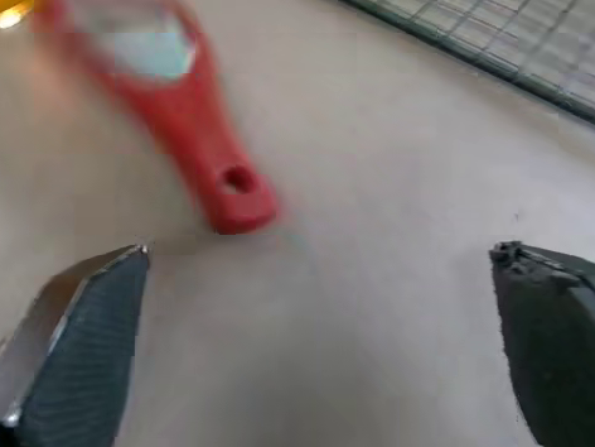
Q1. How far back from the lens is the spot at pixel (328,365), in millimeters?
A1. About 110 mm from the camera.

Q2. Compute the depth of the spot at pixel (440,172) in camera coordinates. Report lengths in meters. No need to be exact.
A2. The camera is 0.14 m from the spot at pixel (440,172).

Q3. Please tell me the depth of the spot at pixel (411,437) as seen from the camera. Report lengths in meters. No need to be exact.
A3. 0.10 m, roughly.

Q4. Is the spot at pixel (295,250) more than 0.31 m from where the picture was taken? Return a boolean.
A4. false

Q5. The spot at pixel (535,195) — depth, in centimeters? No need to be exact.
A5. It's about 14 cm away.

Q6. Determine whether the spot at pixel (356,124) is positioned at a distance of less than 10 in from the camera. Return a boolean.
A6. true

